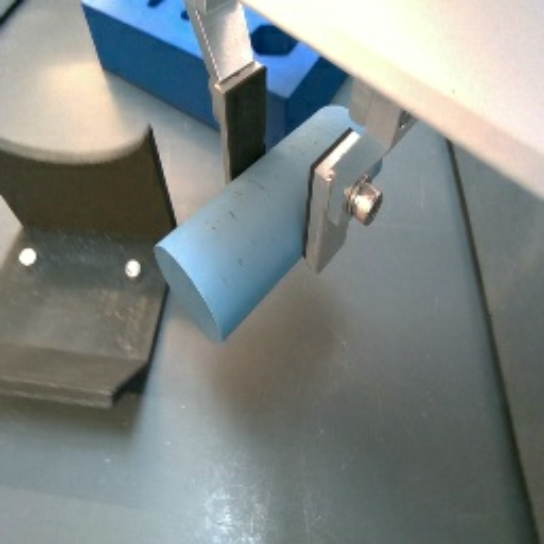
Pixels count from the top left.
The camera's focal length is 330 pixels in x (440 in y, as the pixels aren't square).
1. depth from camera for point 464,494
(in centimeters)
About 16.8cm from the camera.
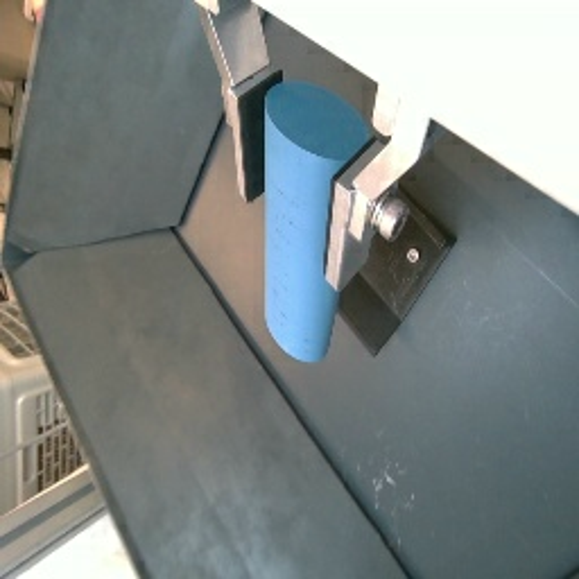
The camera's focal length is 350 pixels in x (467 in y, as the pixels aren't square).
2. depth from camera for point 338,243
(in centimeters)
About 11.8cm from the camera.
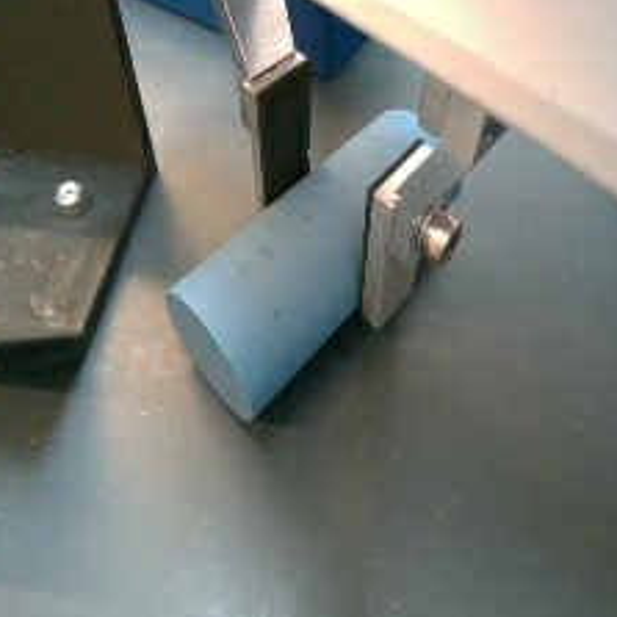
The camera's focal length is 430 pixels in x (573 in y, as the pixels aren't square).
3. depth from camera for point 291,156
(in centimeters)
About 15.5cm from the camera.
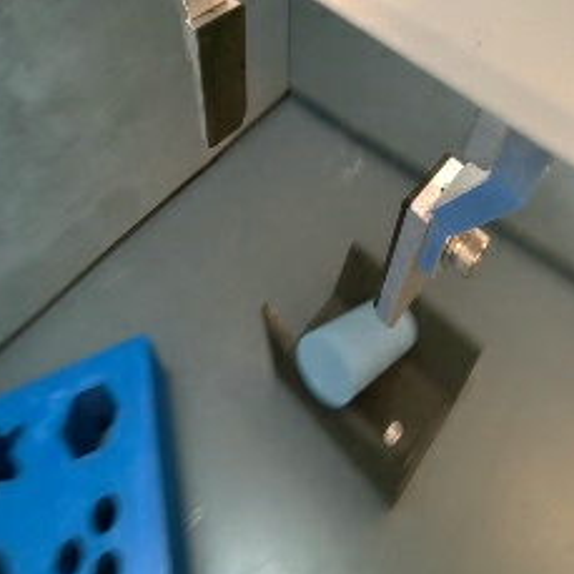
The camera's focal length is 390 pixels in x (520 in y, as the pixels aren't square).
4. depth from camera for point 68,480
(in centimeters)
About 25.8cm from the camera.
